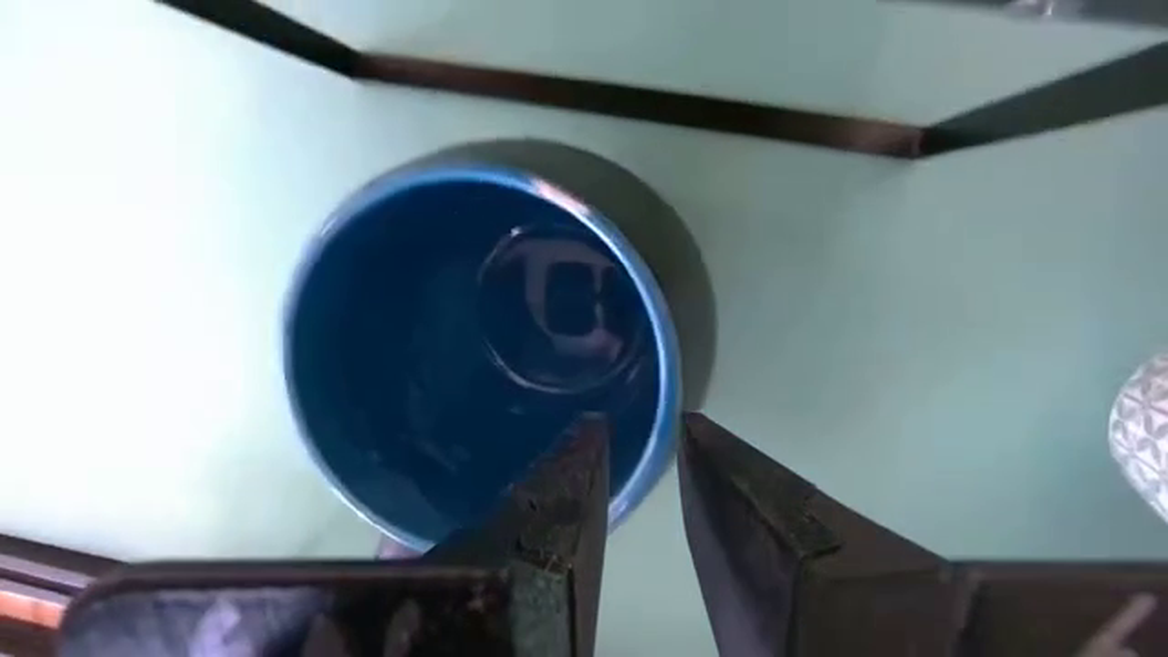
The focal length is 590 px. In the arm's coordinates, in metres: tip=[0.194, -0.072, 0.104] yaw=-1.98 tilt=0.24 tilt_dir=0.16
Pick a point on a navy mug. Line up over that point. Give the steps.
Navy mug: pixel (533, 309)
Spot straight below the gripper: (657, 342)
Gap right in the image ≈ -0.044 m
Gap up in the image ≈ 0.013 m
Image right, in the arm's axes = (cos(yaw), sin(yaw)) = (cos(-1.98), sin(-1.98)) = (-0.398, -0.917)
Image up, in the arm's axes = (-sin(yaw), cos(yaw)) = (0.917, -0.398)
Move = gap right × image right + gap up × image up = -0.044 × (-0.398, -0.917) + 0.013 × (0.917, -0.398) = (0.029, 0.035) m
New position = tip + move = (0.194, -0.072) + (0.029, 0.035) = (0.223, -0.037) m
Length of the move = √(0.029² + 0.035²) = 0.045 m
Lined up before the move (within 0.02 m)? 0.045 ≥ 0.02, so no
